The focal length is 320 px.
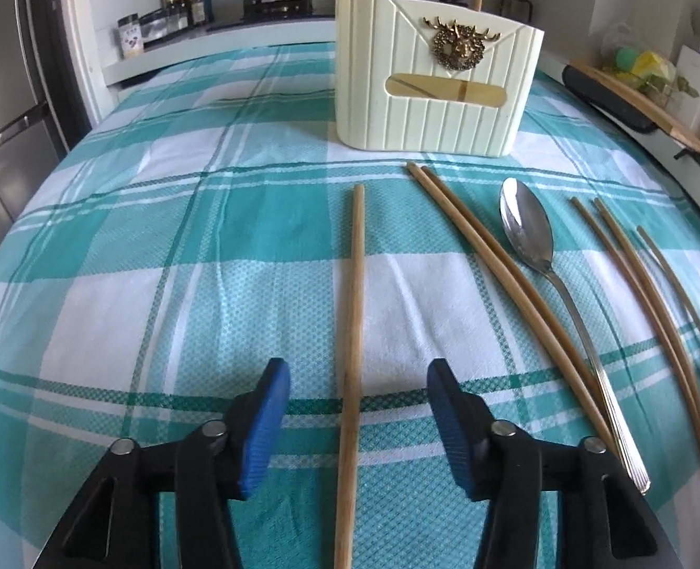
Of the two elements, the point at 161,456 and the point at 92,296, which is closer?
the point at 161,456

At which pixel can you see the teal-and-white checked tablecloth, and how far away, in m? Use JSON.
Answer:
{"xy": [159, 261], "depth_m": 0.167}

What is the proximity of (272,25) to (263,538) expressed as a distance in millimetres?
743

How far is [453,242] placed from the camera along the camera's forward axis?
180mm

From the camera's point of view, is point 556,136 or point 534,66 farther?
point 556,136

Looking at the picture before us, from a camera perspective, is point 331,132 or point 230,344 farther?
point 331,132

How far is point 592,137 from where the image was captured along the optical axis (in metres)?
0.316

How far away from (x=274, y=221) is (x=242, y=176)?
0.061 meters

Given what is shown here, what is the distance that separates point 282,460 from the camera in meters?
0.107

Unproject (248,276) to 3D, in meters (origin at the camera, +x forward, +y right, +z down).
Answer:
(0.162, -0.052, -0.004)

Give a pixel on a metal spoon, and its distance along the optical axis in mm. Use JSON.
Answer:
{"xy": [528, 235], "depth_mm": 169}

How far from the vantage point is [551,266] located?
0.549 feet

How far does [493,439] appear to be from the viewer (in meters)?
0.070

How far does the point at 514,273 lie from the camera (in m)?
0.163

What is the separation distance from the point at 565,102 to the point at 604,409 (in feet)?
1.786

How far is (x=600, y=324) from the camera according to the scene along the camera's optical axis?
0.475ft

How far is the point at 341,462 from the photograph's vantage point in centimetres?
10.8

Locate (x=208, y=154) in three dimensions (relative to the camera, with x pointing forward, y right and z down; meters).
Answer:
(0.242, -0.121, -0.111)

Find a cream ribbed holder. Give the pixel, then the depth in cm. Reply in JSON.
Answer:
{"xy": [437, 89], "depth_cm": 20.0}

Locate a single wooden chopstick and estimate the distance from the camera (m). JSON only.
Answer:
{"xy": [353, 334], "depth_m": 0.142}

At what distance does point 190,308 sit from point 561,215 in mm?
253
